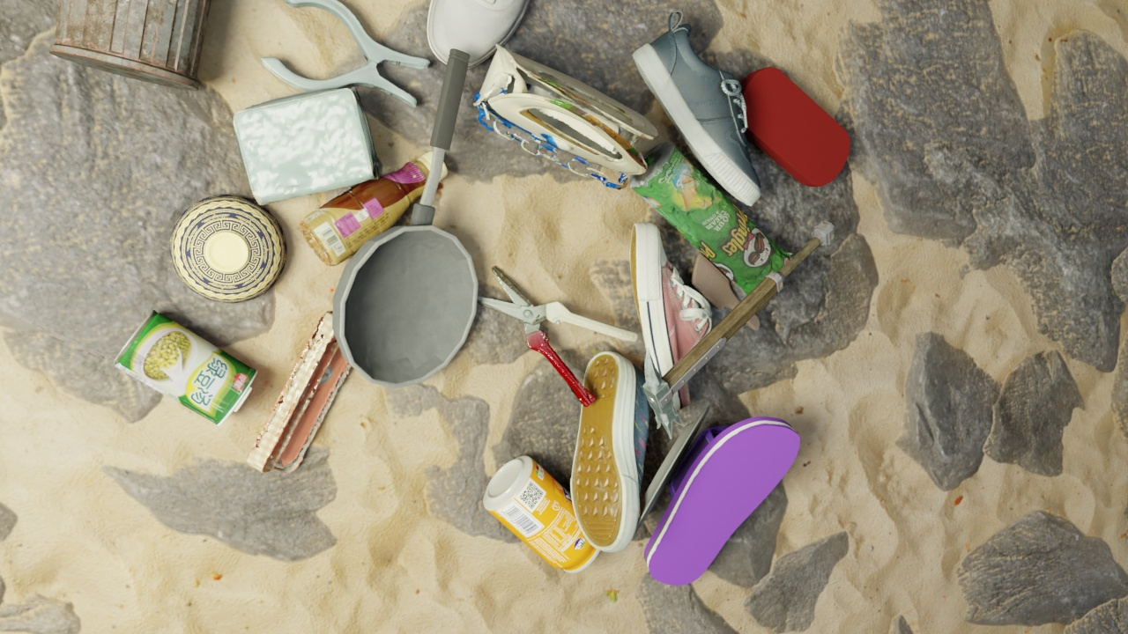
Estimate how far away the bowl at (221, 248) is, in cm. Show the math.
Edges: (170, 248), (286, 248)
True size parallel to the image plane ≈ 11.7 cm
Size in the image = 286 - 170 = 116 px
Focal length ≈ 810 px
Distance from the camera = focal length * true size / size in the image = 810 * 11.7 / 116 = 81.7 cm
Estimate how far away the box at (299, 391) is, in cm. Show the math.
Edges: (331, 312), (250, 466)
True size parallel to the image plane ≈ 18.6 cm
Size in the image = sqrt((331 - 250)^2 + (466 - 312)^2) = 174 px
Distance from the camera = focal length * true size / size in the image = 810 * 18.6 / 174 = 86.6 cm
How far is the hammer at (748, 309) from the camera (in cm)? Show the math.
Edges: (822, 221), (657, 425)
True size parallel to the image plane ≈ 30.5 cm
Size in the image = sqrt((822 - 657)^2 + (425 - 221)^2) = 262 px
Distance from the camera = focal length * true size / size in the image = 810 * 30.5 / 262 = 94.3 cm
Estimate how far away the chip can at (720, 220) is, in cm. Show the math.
Edges: (650, 152), (778, 270)
True size parallel to the image plane ≈ 21.2 cm
Size in the image = sqrt((778 - 650)^2 + (270 - 152)^2) = 174 px
Distance from the camera = focal length * true size / size in the image = 810 * 21.2 / 174 = 98.7 cm
